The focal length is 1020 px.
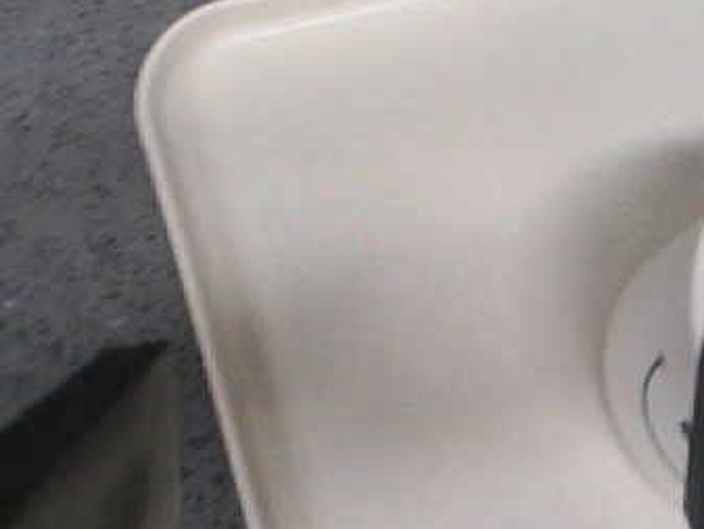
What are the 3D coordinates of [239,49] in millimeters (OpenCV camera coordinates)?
(-35, -66, 316)

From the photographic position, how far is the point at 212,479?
0.289 m

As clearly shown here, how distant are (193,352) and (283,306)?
28 millimetres

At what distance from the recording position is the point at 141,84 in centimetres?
29.8

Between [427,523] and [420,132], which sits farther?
[420,132]

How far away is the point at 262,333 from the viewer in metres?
0.297

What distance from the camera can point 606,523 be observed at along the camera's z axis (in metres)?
0.290

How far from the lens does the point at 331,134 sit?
0.312 m

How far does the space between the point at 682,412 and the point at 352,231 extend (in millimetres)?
106

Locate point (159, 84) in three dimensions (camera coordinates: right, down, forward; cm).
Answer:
(-5.6, -5.3, 30.4)

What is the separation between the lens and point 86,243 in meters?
0.302

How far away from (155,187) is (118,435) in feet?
0.701

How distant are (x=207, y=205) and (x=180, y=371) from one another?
0.157 feet

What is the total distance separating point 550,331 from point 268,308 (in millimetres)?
83

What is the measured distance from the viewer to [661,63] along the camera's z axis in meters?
0.324

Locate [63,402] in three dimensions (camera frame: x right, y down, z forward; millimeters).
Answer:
(-27, 13, 100)

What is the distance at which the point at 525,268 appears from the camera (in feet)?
1.004

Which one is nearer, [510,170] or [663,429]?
[663,429]

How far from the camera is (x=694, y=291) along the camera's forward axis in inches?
8.70

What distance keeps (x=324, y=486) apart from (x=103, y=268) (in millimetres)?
88
